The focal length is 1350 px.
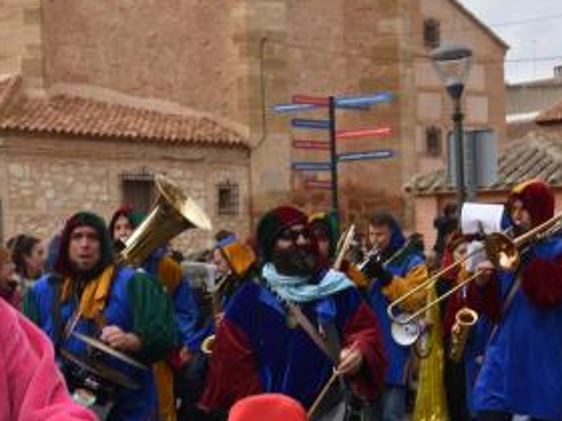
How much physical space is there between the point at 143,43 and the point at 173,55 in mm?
742

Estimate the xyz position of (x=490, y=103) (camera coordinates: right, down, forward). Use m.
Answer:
(6.14, -3.14, 39.92)

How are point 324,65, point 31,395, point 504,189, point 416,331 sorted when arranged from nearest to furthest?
point 31,395, point 416,331, point 504,189, point 324,65

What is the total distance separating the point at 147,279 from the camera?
6.46m

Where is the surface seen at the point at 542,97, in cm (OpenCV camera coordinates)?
(1275, -551, 6641)

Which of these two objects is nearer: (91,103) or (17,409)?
(17,409)

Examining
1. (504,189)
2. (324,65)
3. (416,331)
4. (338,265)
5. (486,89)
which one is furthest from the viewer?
(486,89)

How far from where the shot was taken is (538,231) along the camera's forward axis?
7256 mm

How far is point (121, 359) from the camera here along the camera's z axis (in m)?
6.24

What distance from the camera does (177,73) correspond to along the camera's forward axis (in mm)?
29553

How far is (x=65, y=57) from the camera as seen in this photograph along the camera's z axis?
27698 mm

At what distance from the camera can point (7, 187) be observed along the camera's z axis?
81.0 feet

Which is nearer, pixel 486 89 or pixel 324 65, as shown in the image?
pixel 324 65

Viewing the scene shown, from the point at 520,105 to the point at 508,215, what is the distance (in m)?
60.2

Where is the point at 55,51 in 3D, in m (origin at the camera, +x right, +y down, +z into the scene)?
(-4.56, -3.22, 27.51)

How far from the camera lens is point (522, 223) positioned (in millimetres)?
7383

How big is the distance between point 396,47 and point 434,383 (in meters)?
21.6

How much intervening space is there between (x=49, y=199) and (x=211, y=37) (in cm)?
648

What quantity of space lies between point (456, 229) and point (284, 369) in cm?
599

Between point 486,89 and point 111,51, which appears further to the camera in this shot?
point 486,89

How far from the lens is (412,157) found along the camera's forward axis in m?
32.8

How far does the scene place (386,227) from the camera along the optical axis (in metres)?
10.2

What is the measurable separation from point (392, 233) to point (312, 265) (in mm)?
4431
